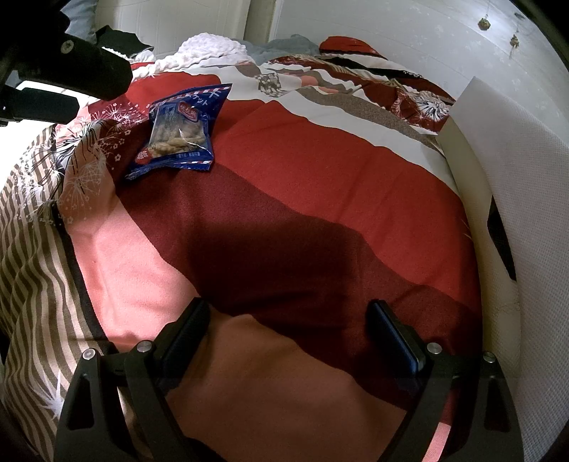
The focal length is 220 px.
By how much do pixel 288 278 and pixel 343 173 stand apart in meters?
0.077

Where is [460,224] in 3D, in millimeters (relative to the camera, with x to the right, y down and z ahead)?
(120, -13, 119)

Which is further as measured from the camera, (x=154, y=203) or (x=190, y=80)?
(x=190, y=80)

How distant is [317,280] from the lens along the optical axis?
0.310ft

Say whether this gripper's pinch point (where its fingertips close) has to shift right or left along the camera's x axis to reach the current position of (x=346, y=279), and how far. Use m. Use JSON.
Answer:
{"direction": "right", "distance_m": 0.024}

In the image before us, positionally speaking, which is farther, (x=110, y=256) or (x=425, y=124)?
(x=425, y=124)

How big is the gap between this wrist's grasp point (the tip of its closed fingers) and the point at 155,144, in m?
0.150

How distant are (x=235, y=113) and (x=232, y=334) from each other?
18.4 centimetres

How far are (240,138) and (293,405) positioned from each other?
0.159m

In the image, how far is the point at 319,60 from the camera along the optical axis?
47.6 centimetres

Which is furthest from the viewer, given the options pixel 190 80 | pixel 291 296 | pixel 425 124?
pixel 425 124

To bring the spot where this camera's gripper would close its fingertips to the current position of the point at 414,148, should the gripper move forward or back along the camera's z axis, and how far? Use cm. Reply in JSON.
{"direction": "forward", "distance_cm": 4.3}

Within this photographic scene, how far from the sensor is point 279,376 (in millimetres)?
73

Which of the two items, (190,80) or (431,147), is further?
(190,80)

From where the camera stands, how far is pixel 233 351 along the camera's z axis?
0.258 feet

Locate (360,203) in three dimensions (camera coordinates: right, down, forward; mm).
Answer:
(40, -22, 117)

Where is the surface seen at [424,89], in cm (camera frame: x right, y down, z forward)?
(49.9, -56.9, 54.5)

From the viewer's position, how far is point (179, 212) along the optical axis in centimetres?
11.3

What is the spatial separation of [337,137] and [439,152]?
4.79 inches

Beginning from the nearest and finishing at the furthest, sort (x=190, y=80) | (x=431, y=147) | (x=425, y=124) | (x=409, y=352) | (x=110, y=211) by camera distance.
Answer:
1. (x=409, y=352)
2. (x=110, y=211)
3. (x=431, y=147)
4. (x=190, y=80)
5. (x=425, y=124)

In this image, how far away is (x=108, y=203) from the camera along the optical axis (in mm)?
118

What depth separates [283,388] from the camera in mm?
70

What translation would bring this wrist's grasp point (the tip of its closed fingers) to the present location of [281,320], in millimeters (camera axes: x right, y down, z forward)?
(-4, -5, -42)

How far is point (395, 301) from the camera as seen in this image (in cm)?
9.0

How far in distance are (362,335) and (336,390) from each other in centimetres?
2.7

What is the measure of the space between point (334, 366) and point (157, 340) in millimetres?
70

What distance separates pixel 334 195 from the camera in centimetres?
11.9
